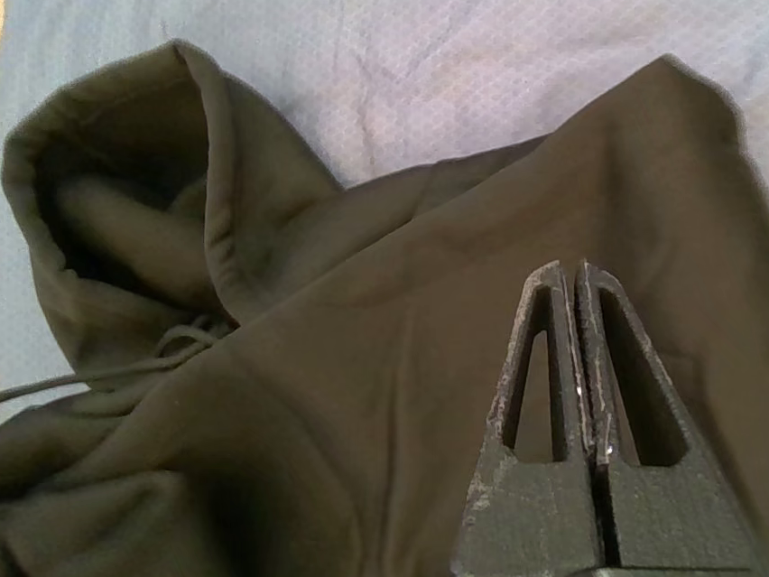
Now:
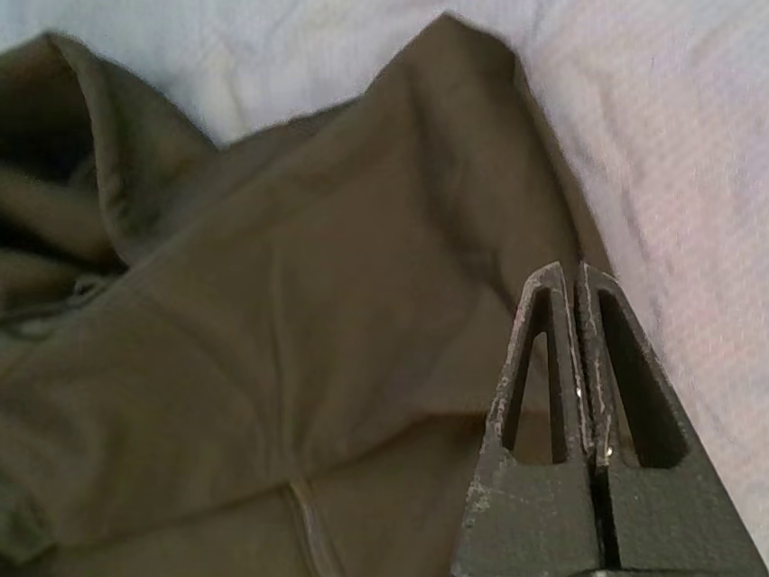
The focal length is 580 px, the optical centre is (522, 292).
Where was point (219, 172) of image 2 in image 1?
[345, 216]
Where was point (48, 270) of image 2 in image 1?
[136, 309]
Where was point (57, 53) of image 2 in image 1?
[181, 64]
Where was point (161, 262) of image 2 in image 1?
[272, 321]
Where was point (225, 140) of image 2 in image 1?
[350, 178]
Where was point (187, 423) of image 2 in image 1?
[271, 514]
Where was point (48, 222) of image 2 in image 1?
[143, 253]
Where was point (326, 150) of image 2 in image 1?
[488, 206]
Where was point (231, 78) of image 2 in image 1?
[363, 106]
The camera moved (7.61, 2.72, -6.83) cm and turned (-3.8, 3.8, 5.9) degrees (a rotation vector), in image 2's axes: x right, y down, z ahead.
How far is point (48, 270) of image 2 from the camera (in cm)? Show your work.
In image 1: (136, 309)
Lens distortion: small
With the camera's turn undone = (136, 309) rotated by (3.8, -3.8, -5.9) degrees = (81, 314)
Shift in y = 314 - 270 = 44 px
Pixels from centre = 314 - 292 = 22 px
Depth = (focal length * move down - pixels from centre * move ahead) / shift = (580 * 2.72 - 22 * (-6.83)) / 44 = (1577.6 - (-150.26)) / 44 = 1727.86 / 44 = 39.3 cm
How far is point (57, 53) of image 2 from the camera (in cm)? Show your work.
In image 1: (181, 64)
Lens distortion: too large to triangulate
Depth ≈ 38.5 cm
